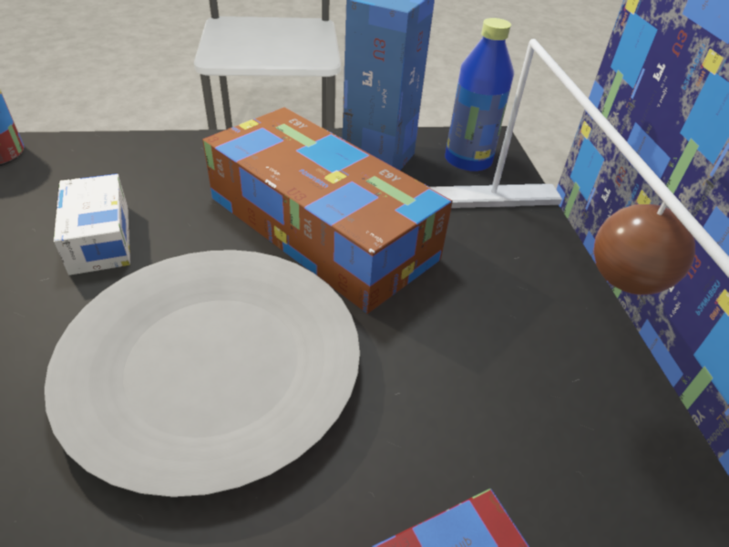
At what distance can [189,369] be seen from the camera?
45.4 cm

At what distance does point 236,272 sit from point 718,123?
19.86 inches

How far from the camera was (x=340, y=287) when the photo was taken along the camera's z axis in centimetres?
52.6

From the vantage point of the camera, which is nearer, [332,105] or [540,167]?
[332,105]

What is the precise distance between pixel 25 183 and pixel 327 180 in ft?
1.21

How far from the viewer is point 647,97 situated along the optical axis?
0.67 m

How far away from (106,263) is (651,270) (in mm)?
471

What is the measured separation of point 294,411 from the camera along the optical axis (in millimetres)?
424

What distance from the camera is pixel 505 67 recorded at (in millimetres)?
622

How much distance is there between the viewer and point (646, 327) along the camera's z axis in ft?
2.25

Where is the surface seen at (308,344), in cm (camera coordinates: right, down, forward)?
(-4.8, 6.1, 47.6)

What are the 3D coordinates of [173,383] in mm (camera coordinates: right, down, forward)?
(-154, 88, 444)

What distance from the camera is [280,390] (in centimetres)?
44.4

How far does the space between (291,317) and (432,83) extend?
242.0 cm

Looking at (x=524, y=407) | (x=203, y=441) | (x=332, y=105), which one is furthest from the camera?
(x=332, y=105)

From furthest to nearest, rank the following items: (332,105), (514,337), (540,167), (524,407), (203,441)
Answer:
(540,167) > (332,105) > (514,337) > (524,407) > (203,441)

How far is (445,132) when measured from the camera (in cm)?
77.1

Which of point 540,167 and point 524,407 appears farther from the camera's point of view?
point 540,167

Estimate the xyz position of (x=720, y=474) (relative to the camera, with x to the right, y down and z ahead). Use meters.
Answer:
(0.269, 0.152, 0.416)

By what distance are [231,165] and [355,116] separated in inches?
6.46

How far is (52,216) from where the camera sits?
592 mm

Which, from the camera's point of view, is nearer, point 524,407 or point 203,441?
point 203,441
